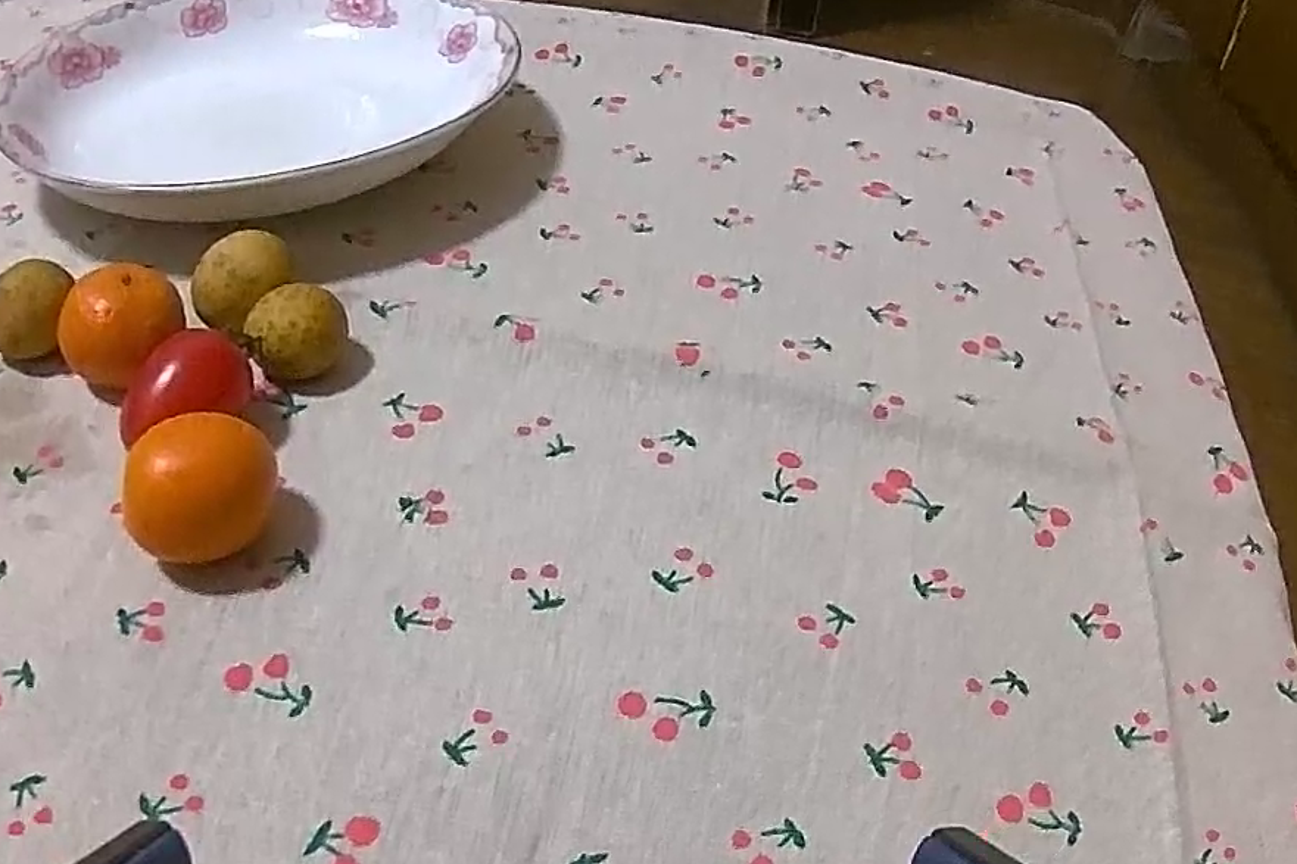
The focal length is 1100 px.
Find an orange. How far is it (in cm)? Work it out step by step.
Pixel: (200, 479)
Edge pixels: (200, 412), (200, 562)
Size in pixels = 562 − 412 = 150 px
Actual size ≈ 3.2 cm
Distance from the camera = focal length × actual size ÷ size in pixels = 1100 × 3.2 ÷ 150 = 23.5 cm
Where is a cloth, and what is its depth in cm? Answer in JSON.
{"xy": [773, 492], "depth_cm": 26.2}
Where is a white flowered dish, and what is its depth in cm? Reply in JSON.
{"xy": [265, 93], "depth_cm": 37.6}
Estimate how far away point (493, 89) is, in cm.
32.7
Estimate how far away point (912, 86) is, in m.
0.413
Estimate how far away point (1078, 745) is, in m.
0.217
